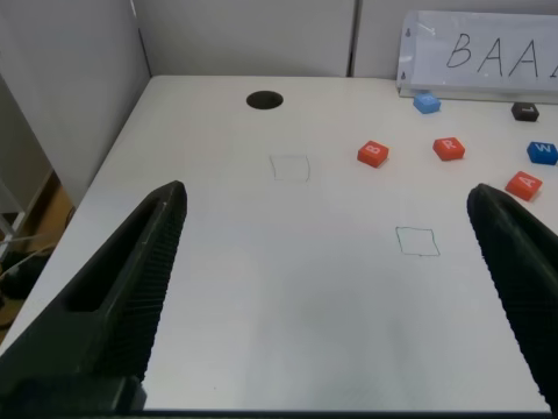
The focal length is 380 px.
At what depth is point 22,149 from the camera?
129.4 cm

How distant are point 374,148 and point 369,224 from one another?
119 mm

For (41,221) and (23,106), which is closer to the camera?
(23,106)

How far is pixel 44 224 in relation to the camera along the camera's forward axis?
1.345m

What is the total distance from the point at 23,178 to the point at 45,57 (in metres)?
1.105

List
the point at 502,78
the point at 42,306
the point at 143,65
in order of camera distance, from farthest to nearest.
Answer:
the point at 143,65 > the point at 502,78 > the point at 42,306

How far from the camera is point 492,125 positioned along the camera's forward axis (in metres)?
0.550

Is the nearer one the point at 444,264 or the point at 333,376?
the point at 333,376

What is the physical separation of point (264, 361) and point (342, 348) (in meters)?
0.066

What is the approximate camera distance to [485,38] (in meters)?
0.574

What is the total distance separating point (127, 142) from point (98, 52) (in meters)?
0.118

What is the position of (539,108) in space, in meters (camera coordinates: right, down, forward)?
(0.421, -0.162, 0.580)

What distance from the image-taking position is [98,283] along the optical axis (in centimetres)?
8.7

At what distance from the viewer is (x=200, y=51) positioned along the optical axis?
0.646 metres

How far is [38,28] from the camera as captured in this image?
376 mm

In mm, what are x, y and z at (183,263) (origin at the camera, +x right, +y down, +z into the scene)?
(-95, 54, 380)

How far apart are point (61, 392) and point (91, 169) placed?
0.464 metres

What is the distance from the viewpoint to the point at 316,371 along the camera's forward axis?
30.2cm

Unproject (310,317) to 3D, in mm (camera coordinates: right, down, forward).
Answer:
(29, 97, 336)

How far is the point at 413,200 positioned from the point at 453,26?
0.329 metres

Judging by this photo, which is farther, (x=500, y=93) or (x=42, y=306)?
(x=500, y=93)

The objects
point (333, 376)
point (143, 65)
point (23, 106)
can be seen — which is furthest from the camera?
point (143, 65)

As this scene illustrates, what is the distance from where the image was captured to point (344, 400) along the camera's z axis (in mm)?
286
